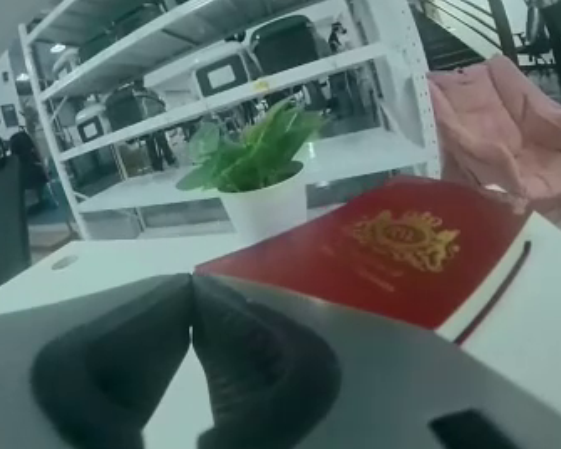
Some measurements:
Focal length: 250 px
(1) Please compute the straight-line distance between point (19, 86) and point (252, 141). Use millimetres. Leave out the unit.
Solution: 5587
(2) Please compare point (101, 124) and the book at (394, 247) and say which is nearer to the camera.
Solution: book at (394, 247)
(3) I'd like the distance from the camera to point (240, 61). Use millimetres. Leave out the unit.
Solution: 934
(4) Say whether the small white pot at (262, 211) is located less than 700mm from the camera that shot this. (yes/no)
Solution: Yes.
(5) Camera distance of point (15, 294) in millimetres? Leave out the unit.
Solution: 285
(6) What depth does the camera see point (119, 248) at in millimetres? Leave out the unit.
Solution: 405
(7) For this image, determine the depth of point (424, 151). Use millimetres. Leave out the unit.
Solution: 946
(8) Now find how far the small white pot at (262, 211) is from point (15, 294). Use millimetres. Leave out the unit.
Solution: 435
